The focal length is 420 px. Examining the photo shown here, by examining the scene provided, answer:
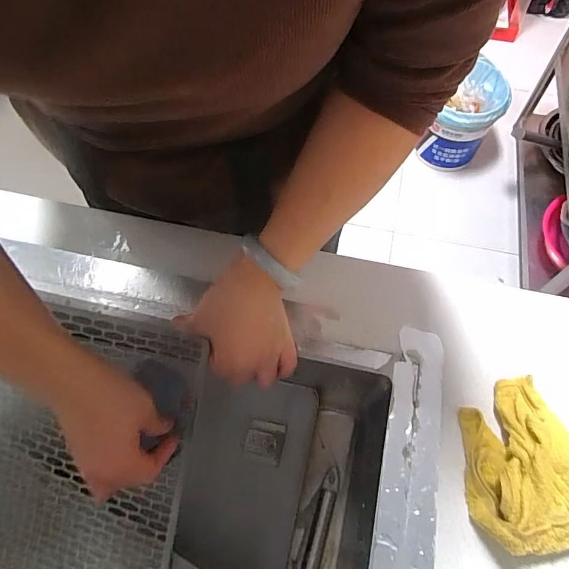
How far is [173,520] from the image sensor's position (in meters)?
0.474

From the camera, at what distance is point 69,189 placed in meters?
0.793

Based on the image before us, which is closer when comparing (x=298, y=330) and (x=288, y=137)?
(x=288, y=137)

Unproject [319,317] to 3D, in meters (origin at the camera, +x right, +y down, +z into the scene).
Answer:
(0.038, 0.032, 0.442)

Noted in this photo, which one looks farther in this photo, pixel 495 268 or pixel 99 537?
pixel 495 268

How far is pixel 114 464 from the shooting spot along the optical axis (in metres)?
0.370

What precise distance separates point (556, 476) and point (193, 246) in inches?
18.67

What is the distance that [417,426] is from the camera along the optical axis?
15.48 inches

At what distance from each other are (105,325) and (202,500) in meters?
0.233

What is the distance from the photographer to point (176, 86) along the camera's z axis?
214mm

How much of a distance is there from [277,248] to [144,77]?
0.577 ft

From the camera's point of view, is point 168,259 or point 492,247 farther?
point 492,247

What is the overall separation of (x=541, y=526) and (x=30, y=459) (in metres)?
0.513

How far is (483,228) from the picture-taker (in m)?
1.498

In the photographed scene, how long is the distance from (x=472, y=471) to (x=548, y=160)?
1.299 m

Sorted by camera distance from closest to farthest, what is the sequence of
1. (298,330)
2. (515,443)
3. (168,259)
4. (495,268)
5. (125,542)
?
1. (515,443)
2. (298,330)
3. (125,542)
4. (168,259)
5. (495,268)

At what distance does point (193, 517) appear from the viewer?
52.4cm

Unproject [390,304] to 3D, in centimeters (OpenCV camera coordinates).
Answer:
(11.2, 2.0, 43.5)

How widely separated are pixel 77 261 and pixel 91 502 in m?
0.257

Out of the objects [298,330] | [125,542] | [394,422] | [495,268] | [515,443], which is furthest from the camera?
[495,268]

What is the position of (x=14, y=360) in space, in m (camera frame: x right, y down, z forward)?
(-0.189, 0.051, 0.330)

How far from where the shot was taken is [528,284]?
1.260 meters

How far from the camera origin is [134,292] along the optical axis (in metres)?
0.472
